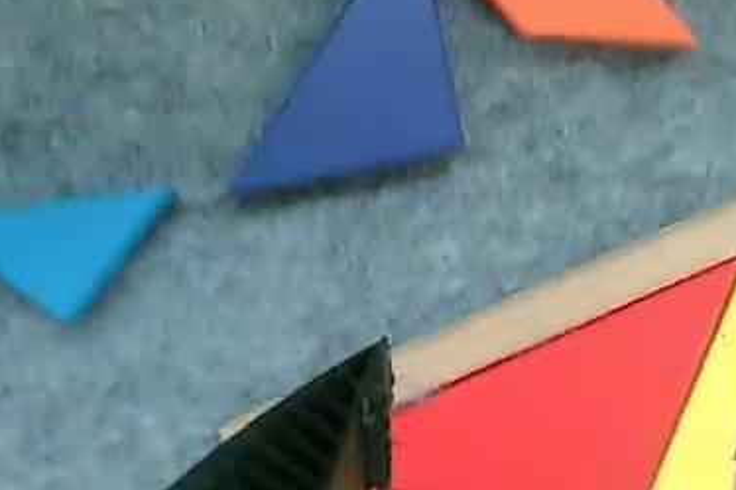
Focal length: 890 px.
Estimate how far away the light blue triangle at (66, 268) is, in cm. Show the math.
Real span ~ 2.4 cm
Edges: (58, 201), (73, 318)
Span in the image = sqrt((73 - 58)**2 + (318 - 201)**2) = 118 px
Depth = focal length * real span / span in the image = 890 * 2.4 / 118 = 18.1 cm
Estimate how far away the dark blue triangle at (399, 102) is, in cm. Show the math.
Real span ~ 3.4 cm
Edges: (318, 49), (462, 143)
Span in the image = sqrt((462 - 318)**2 + (143 - 49)**2) = 172 px
Depth = focal length * real span / span in the image = 890 * 3.4 / 172 = 17.6 cm
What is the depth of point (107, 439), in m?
0.193
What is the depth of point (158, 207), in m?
0.183
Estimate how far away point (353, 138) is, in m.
0.178
